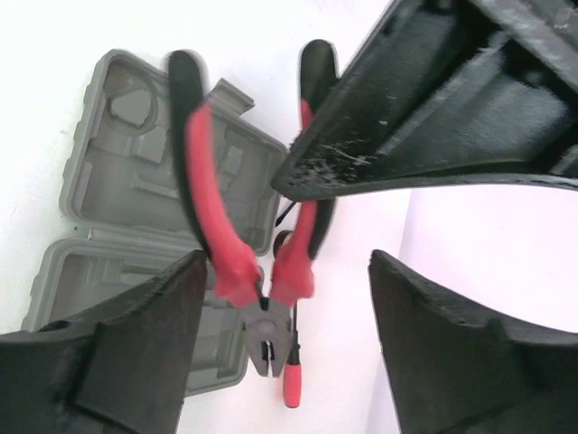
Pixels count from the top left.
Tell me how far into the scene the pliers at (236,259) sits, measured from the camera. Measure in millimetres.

143 mm.

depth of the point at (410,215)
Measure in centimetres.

75.1 cm.

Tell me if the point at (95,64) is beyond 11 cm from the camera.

Yep.

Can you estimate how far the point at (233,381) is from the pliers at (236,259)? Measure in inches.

10.0 in.

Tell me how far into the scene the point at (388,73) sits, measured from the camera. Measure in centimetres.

9.8 cm.

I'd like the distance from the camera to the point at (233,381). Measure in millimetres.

347 mm.

